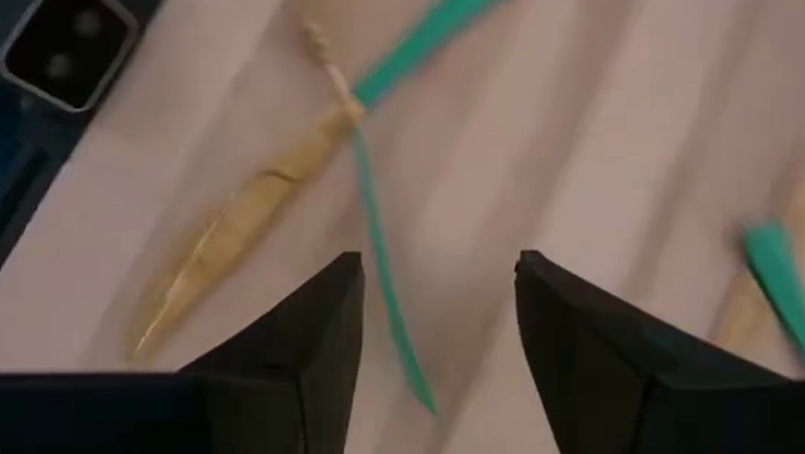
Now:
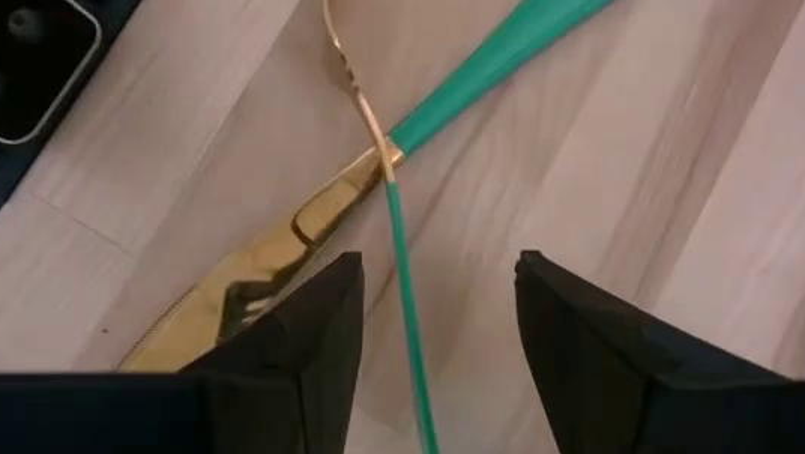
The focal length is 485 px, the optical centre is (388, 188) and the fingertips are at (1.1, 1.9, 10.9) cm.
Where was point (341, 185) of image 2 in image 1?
[319, 135]
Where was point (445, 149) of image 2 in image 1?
[395, 105]
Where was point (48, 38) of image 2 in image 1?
[103, 31]
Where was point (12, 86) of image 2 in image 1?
[77, 68]
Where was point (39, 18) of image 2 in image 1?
[97, 18]
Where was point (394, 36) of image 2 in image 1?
[353, 22]
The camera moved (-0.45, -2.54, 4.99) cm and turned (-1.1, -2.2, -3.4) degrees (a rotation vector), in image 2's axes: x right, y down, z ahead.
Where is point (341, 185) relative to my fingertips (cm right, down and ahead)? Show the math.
Same point in image 1: (319, 135)
Lens distortion: small
Corrected for the turn = (319, 135) rotated by (1.1, 2.2, 3.4) degrees = (341, 122)
Disparity in y = 122 - 185 = -63 px
Pixels from centre = 122 - 188 = -66 px
Depth = (focal length * move down - pixels from centre * move ahead) / disparity = (485 * (-2.54) - (-66) * 4.99) / (-63) = (-1231.9 - (-329.34)) / (-63) = -902.56 / (-63) = 14.3 cm
Right of the camera = (x - centre x) * depth / focal length = (341 - 388) * 14.3 / 485 = -1.4 cm
Down from the camera = (y - centre y) * depth / focal length = (185 - 188) * 14.3 / 485 = -0.1 cm
Offset = (right, down, depth) - fingertips = (-1.4, -0.1, 14.3) - (1.1, 1.9, 10.9) = (-2.5, -2.0, 3.4) cm
Would the fingertips close on that exact spot? no
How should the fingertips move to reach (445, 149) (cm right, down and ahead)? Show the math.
Same point in image 1: (395, 105)
Lens distortion: small
Corrected for the turn = (395, 105) rotated by (1.1, 2.2, 3.4) degrees = (419, 96)
Disparity in y = 96 - 149 = -53 px
Pixels from centre = 96 - 188 = -92 px
Depth = (focal length * move down - pixels from centre * move ahead) / disparity = (485 * (-2.54) - (-92) * 4.99) / (-53) = (-1231.9 - (-459.08)) / (-53) = -772.82 / (-53) = 14.6 cm
Right of the camera = (x - centre x) * depth / focal length = (445 - 388) * 14.6 / 485 = 1.7 cm
Down from the camera = (y - centre y) * depth / focal length = (149 - 188) * 14.6 / 485 = -1.2 cm
Offset = (right, down, depth) - fingertips = (1.7, -1.2, 14.6) - (1.1, 1.9, 10.9) = (0.6, -3.1, 3.7) cm
Would the fingertips close on that exact spot? no
